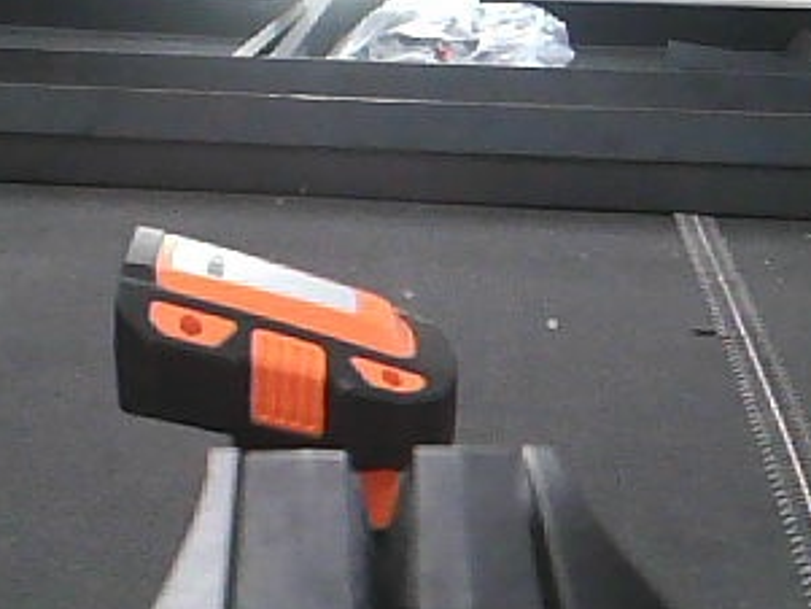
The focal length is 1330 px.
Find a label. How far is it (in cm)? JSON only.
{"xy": [189, 257], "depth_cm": 37.4}
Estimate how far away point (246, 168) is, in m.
1.010
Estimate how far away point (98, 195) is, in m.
1.012
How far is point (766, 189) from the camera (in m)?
0.962
